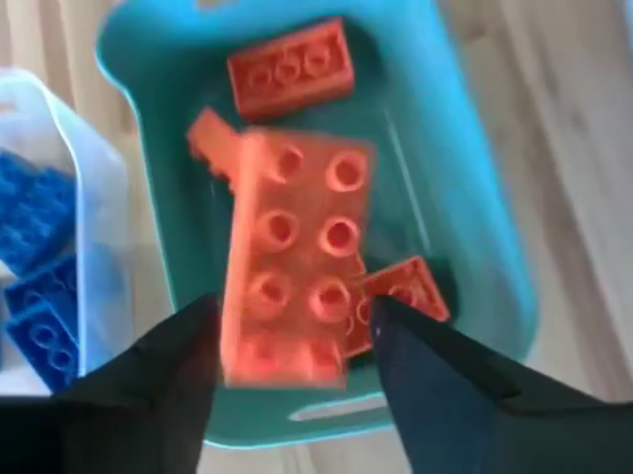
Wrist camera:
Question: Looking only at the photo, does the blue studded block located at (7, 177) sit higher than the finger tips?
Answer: yes

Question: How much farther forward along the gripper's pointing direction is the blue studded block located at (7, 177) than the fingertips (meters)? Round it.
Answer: around 0.17 meters

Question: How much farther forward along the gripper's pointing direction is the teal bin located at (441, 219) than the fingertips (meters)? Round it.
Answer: around 0.12 meters

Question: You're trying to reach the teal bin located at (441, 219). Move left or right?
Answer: right

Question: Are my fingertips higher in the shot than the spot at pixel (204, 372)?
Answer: yes

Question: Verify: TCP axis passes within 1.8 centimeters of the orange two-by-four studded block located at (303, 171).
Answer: no

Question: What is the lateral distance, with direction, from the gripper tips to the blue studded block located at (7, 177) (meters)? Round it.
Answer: left: 0.17 meters

